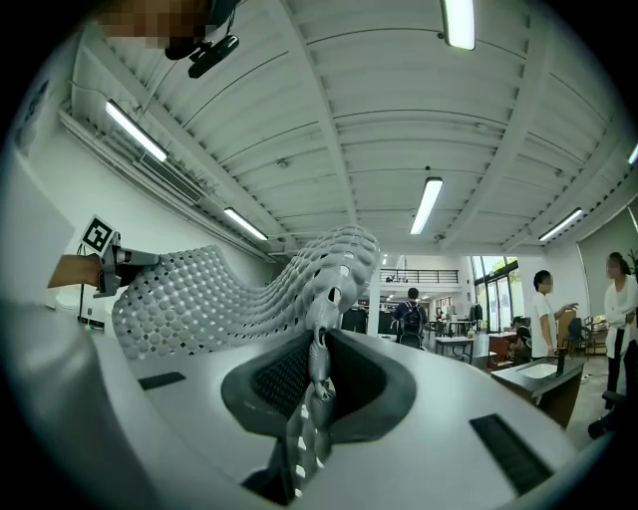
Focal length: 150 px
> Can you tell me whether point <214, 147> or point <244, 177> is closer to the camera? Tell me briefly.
point <214, 147>
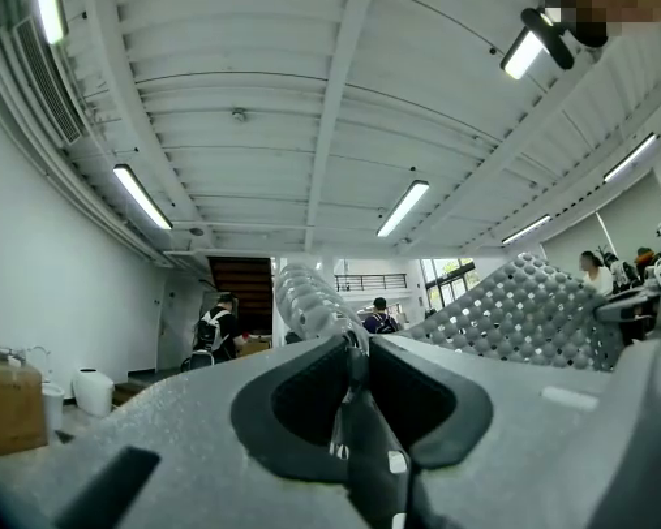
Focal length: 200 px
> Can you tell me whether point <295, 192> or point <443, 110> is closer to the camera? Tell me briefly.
point <443, 110>
